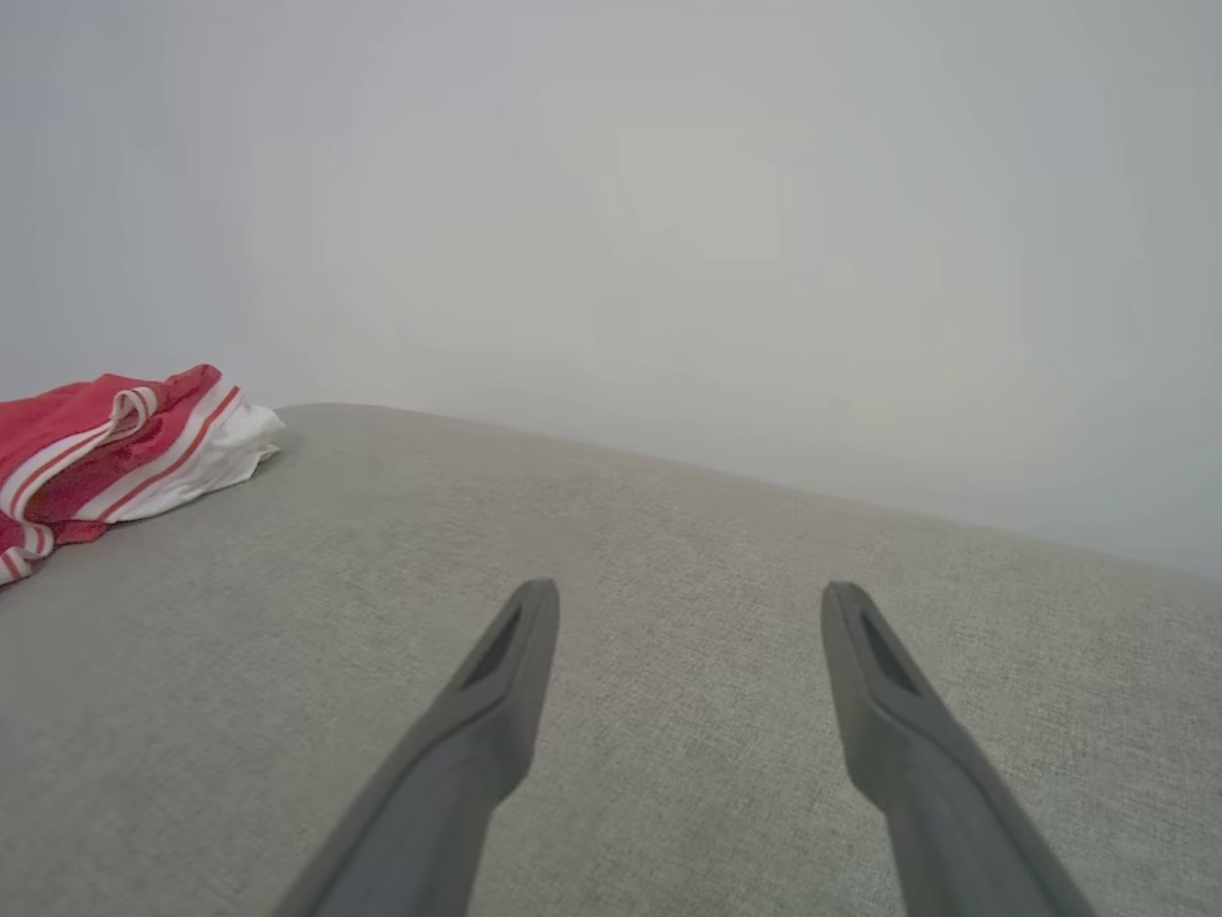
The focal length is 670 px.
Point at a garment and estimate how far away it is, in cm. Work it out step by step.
Position in the image: (49, 485)
Endpoints: (6, 402), (72, 545)
Size in the image = √((72 - 6)² + (545 - 402)²) = 157 px
Real size ≈ 8.7 cm
Depth = focal length · real size / size in the image = 670 · 8.7 / 157 = 37.1 cm
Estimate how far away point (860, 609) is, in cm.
9.9
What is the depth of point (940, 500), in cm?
47.9
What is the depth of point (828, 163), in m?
0.40
